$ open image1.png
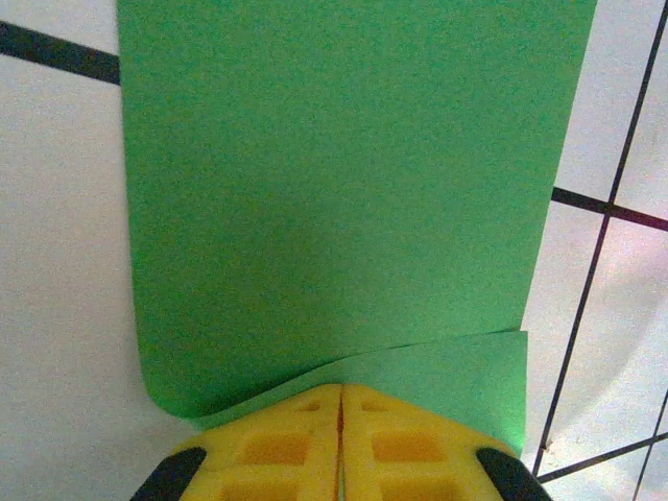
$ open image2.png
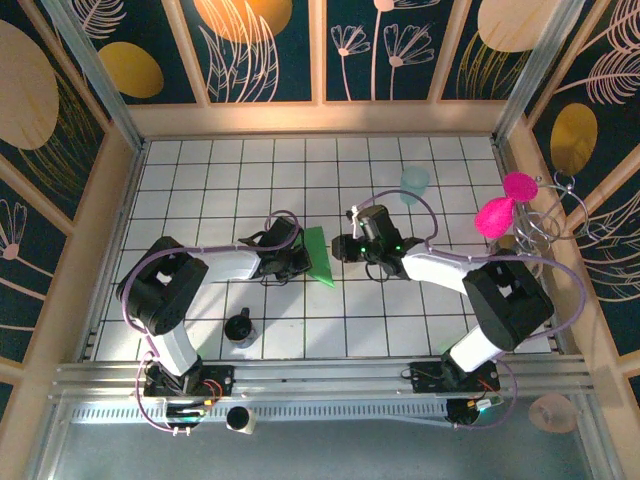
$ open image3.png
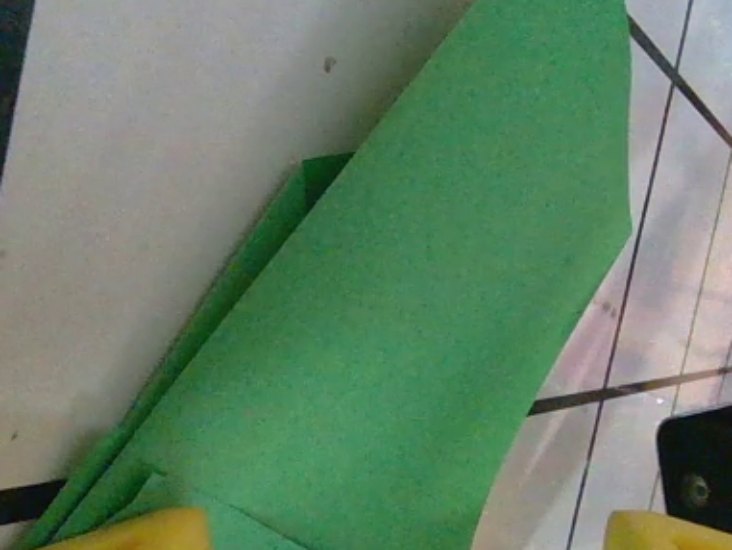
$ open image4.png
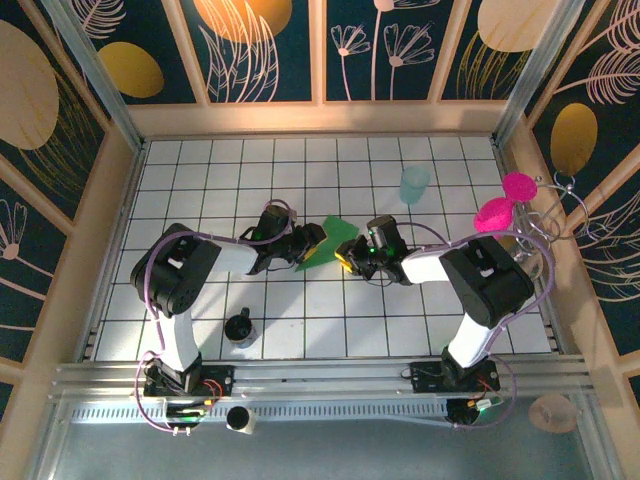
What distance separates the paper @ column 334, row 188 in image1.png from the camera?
8.0cm
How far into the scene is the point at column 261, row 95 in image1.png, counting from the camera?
6.9cm
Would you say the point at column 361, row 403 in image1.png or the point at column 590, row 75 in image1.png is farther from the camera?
the point at column 590, row 75 in image1.png
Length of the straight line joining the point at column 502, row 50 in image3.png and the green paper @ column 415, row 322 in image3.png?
4.5cm
